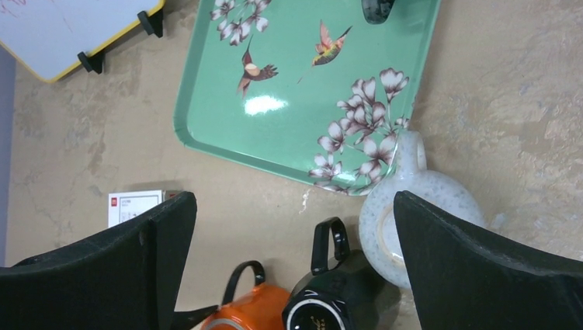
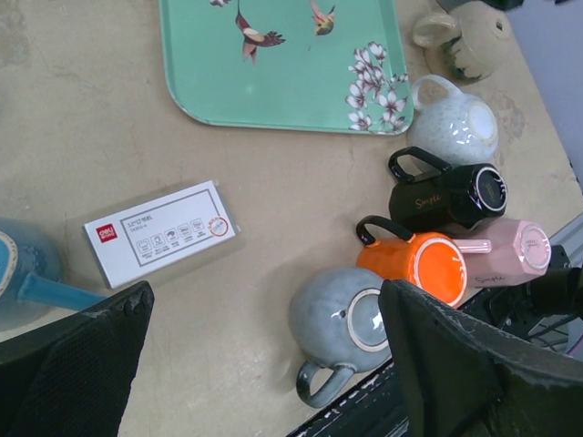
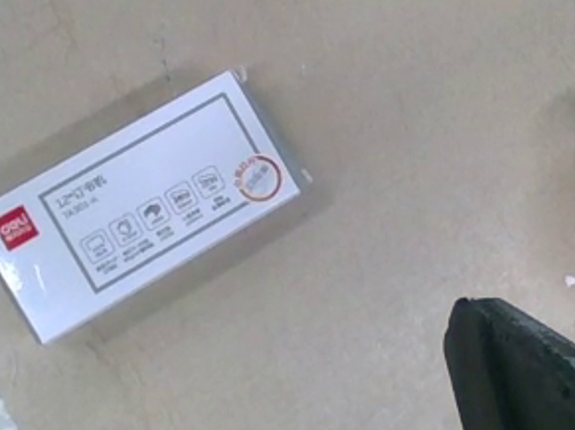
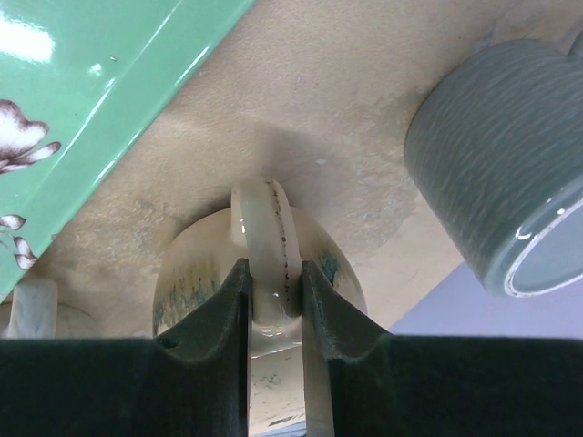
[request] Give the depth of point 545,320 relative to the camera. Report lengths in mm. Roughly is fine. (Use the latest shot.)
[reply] Roughly 333mm from the viewpoint.
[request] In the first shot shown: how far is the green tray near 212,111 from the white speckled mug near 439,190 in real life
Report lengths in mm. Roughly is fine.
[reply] Around 308mm, point to point.
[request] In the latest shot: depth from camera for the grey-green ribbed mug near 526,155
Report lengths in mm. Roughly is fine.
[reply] It's 149mm away.
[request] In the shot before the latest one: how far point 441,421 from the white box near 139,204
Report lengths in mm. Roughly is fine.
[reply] Estimated: 164mm.
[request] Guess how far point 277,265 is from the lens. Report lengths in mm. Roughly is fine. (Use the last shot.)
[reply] About 129mm.
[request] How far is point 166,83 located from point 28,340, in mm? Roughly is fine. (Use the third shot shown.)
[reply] About 117mm.
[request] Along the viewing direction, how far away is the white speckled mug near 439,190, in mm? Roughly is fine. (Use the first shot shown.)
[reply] Looks like 243mm.
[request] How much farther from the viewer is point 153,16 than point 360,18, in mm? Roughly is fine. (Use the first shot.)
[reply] 120mm farther.
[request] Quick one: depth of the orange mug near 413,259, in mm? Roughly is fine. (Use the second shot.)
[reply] 372mm.
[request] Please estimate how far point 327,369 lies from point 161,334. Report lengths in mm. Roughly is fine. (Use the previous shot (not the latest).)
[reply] Around 71mm.
